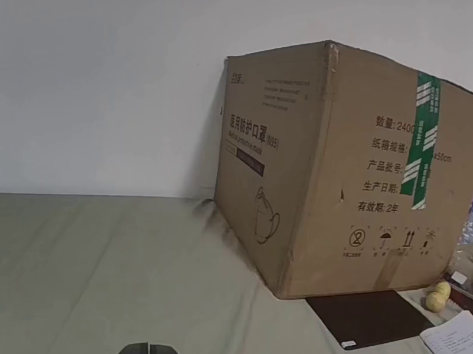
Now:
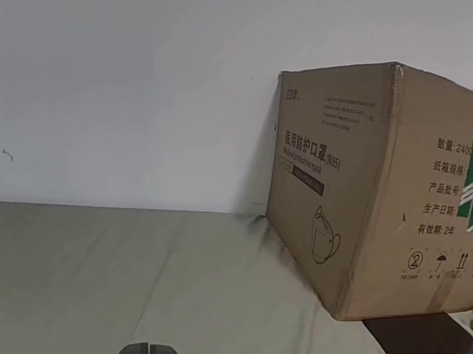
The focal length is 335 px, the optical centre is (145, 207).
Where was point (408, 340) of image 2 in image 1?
[353, 318]
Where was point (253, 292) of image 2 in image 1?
[194, 272]
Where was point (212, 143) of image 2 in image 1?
[158, 128]
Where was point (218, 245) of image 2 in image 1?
[162, 228]
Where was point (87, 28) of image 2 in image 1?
[34, 17]
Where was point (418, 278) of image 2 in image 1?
[361, 256]
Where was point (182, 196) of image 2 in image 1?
[129, 182]
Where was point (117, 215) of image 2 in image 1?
[64, 201]
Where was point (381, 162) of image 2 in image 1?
[316, 140]
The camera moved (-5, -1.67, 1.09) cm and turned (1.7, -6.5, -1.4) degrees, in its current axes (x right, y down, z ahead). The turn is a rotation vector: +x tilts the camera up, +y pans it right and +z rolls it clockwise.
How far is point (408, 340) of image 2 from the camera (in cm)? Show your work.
In image 1: (353, 318)
Lens distortion: too large to triangulate
Estimated depth: about 49.5 cm
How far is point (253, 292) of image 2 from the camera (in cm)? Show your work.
In image 1: (194, 272)
Lens distortion: too large to triangulate
Estimated depth: about 68.0 cm
